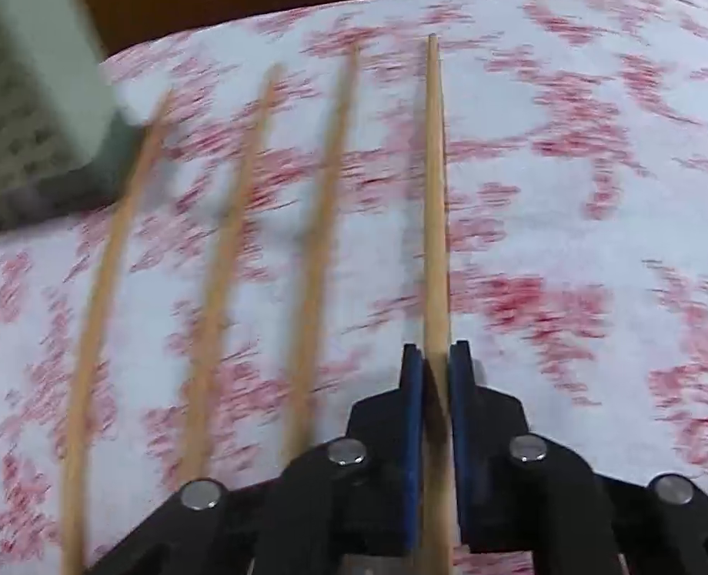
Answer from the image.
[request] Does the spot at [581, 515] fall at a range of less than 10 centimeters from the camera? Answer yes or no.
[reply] yes
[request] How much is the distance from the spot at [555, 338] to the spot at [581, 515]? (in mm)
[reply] ~77 millimeters
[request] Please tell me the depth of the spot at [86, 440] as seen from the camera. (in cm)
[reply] ~13.9 centimeters
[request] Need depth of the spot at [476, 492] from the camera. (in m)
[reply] ~0.074 meters
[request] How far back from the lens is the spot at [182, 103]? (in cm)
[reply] ~23.6 centimeters
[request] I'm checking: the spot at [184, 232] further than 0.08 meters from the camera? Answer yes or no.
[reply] yes
